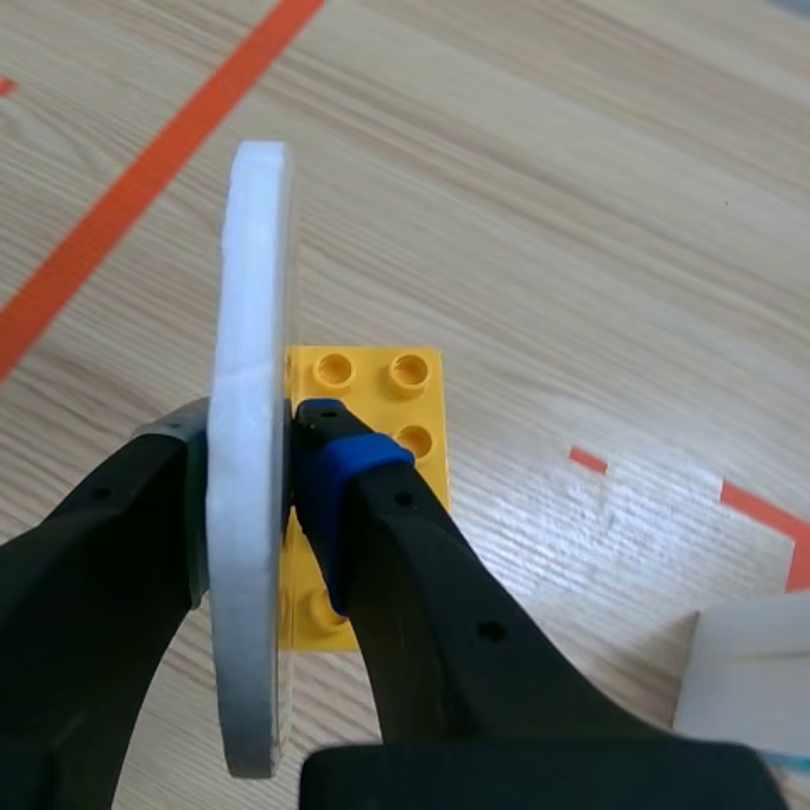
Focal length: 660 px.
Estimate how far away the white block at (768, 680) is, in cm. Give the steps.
Real size ≈ 4.6 cm
Endpoints: (768, 598), (768, 755)
Size in pixels = 755 - 598 = 157 px
Depth = focal length * real size / size in pixels = 660 * 4.6 / 157 = 19.3 cm
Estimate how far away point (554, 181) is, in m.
0.32
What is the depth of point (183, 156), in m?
0.30
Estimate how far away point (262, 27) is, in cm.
33.4
